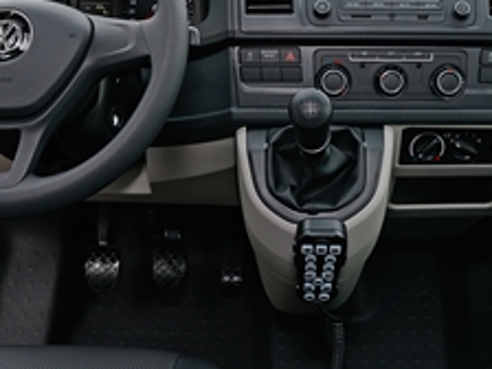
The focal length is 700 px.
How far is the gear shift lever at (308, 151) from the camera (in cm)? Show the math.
Edges: (314, 89), (314, 213)
Real size ≈ 25.9 cm
Apparent size = 213 − 89 = 124 px
Distance from the camera = focal length × real size ÷ apparent size = 700 × 25.9 ÷ 124 = 146.2 cm
